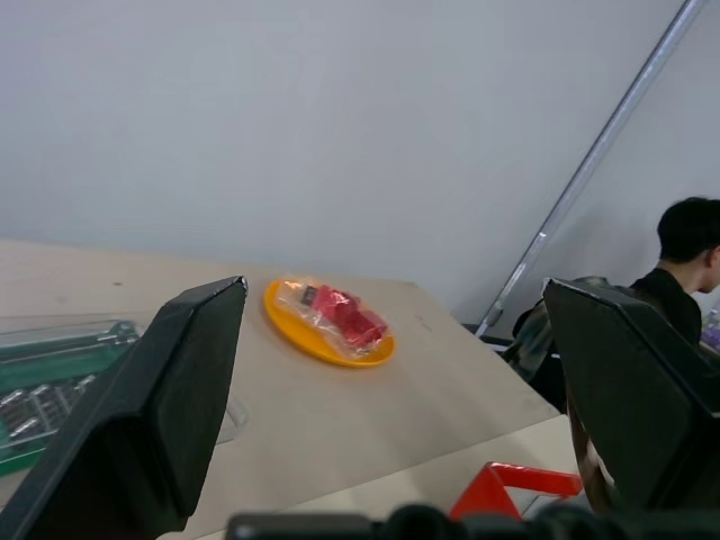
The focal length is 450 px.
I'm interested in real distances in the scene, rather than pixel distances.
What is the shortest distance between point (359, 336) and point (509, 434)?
23.4cm

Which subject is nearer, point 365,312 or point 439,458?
point 439,458

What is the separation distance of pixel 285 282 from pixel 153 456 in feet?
1.816

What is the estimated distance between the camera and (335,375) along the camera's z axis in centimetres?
51.9

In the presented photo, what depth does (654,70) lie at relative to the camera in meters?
1.149

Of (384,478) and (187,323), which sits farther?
(384,478)

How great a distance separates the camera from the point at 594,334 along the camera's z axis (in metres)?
0.082

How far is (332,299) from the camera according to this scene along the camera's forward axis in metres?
0.588

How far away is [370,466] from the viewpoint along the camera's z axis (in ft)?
1.358

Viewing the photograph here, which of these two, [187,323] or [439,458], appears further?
[439,458]

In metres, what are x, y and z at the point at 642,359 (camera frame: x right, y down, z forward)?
(0.044, 0.014, 0.068)

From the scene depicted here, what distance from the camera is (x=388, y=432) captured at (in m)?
0.471

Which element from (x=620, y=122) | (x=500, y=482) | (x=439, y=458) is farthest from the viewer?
(x=620, y=122)

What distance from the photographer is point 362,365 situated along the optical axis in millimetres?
539

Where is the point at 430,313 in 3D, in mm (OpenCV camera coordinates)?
(131, 79, 821)

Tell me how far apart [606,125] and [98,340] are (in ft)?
4.297

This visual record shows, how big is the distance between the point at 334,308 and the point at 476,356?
0.301 metres

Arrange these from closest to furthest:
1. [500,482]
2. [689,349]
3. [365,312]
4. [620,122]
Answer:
[689,349], [500,482], [365,312], [620,122]

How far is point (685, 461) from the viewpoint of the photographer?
61 millimetres

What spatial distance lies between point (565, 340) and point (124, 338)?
0.384 meters

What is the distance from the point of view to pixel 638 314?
7.5cm

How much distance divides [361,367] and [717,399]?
0.498 meters

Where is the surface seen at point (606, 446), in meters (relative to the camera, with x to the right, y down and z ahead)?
(0.044, 0.031, 0.078)
